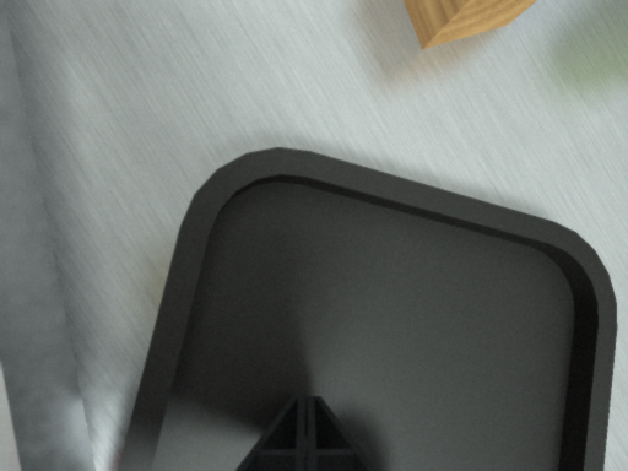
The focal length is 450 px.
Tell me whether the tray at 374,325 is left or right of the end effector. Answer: right
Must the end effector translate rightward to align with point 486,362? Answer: yes
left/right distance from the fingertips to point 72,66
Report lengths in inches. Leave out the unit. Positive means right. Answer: -2.3
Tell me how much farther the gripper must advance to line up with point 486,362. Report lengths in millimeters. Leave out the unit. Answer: 18
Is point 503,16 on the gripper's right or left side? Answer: right
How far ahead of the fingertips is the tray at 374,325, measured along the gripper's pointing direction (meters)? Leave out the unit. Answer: 0.014
